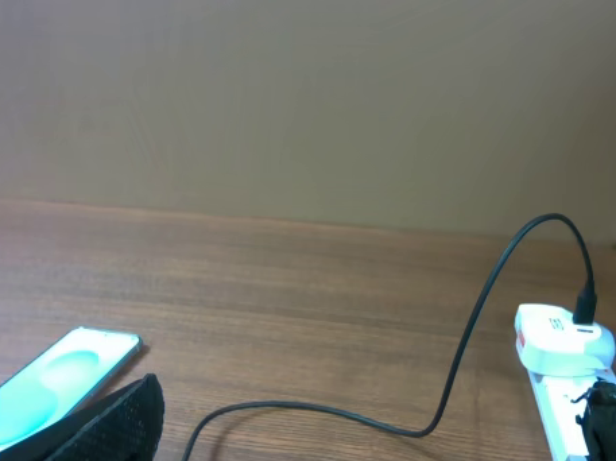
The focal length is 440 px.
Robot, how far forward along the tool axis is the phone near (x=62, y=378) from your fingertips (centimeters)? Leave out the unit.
19
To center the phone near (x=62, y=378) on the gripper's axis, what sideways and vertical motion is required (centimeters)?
24 to the left; 16 down
